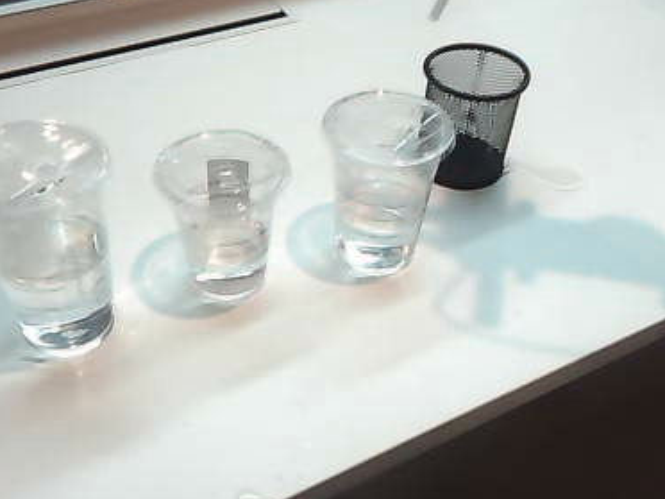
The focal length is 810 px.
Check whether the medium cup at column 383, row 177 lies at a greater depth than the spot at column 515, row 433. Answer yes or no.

no

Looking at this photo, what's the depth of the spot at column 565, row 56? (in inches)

36.5 inches

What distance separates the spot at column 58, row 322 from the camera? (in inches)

21.7 inches

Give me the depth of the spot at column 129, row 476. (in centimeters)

51.0 centimeters

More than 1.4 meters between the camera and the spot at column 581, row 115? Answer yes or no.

no

